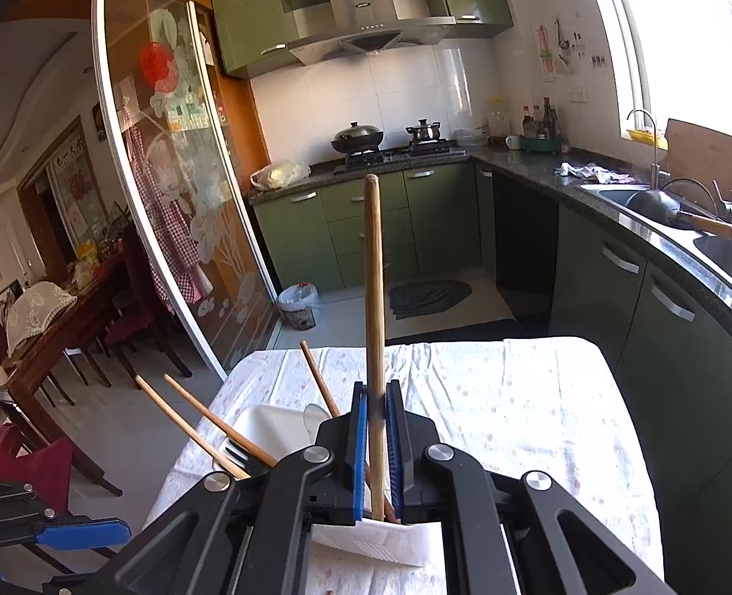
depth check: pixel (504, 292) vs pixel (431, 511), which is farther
Pixel (504, 292).
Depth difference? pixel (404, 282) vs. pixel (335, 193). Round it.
34 centimetres.
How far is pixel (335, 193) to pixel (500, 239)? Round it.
91 centimetres.
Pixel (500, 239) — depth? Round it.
144 centimetres.
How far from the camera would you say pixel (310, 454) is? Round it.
8 centimetres.
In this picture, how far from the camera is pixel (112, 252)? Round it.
166 centimetres.
